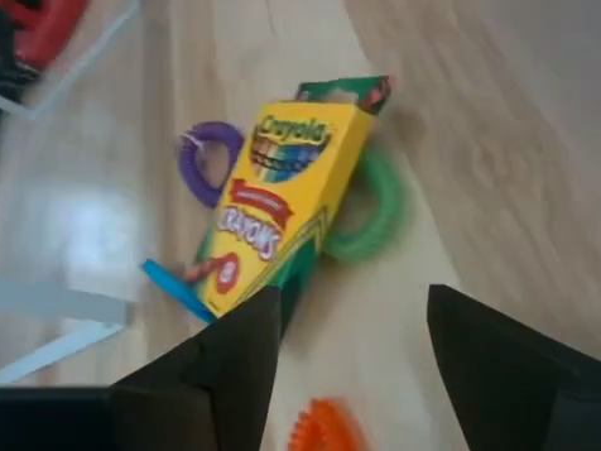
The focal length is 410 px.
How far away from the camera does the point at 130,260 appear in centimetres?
25.7

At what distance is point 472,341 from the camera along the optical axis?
7.9 cm

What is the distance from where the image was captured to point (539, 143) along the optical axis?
128mm

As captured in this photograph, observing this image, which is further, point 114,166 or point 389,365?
point 114,166

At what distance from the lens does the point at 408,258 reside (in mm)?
144

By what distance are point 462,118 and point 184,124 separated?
0.182 metres

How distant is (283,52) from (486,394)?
204 millimetres

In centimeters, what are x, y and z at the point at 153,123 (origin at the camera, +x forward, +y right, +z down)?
(29.6, -10.4, -7.3)

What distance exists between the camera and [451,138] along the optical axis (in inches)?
5.81

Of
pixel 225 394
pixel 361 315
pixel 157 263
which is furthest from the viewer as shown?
pixel 157 263

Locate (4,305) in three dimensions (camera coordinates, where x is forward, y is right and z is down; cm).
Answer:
(19.0, -13.4, 3.6)

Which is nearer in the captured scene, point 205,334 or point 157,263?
point 205,334

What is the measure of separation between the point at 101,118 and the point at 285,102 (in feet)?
0.798

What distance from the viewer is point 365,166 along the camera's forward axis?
0.539 feet

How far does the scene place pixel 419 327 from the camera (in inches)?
5.25

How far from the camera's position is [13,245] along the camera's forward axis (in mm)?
392

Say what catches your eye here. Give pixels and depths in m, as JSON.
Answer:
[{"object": "crayon box", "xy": [274, 188], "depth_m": 0.167}]

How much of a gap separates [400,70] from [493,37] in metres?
0.038
